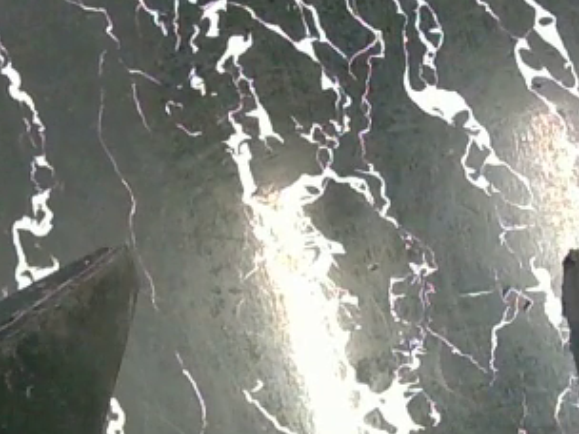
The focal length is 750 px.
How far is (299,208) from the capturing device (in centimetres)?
36.7

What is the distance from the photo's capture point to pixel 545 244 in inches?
13.87

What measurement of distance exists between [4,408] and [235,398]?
288 millimetres

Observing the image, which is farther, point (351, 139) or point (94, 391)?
point (351, 139)

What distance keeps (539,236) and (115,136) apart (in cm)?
21.5

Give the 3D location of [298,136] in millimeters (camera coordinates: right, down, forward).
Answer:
(5, -40, 364)

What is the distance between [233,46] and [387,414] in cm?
19.6

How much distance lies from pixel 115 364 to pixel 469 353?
25.3 centimetres

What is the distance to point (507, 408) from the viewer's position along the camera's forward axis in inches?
14.25

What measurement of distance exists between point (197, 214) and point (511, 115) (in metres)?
0.161

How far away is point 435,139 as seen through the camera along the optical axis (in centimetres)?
35.5

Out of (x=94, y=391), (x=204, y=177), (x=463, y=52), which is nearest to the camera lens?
(x=94, y=391)

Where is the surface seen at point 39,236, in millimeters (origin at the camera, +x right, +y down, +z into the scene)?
(-125, 9, 387)

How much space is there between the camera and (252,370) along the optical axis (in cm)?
37.8

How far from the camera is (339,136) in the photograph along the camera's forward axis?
361 mm

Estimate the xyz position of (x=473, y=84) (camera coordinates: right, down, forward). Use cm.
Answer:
(8.9, -6.4, 35.0)

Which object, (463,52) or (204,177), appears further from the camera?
(204,177)

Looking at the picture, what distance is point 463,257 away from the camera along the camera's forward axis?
0.358 metres

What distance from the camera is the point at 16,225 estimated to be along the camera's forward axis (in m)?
0.388

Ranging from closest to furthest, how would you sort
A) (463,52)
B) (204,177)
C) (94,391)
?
(94,391) → (463,52) → (204,177)

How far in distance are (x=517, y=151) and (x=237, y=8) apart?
15.4 centimetres

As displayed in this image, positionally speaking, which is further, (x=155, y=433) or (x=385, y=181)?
(x=155, y=433)

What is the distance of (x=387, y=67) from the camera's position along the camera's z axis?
0.355 m
